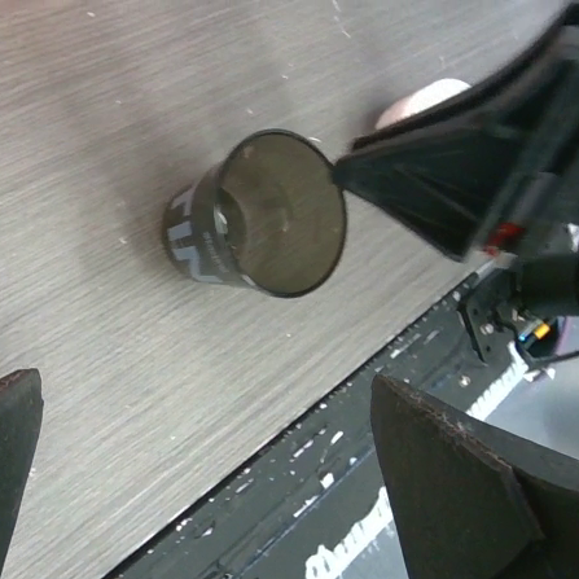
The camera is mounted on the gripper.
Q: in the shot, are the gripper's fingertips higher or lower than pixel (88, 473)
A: higher
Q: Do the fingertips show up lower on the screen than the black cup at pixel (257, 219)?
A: yes
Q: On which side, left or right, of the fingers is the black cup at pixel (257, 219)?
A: right
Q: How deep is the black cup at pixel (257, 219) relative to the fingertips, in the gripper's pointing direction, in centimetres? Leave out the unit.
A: 19.4
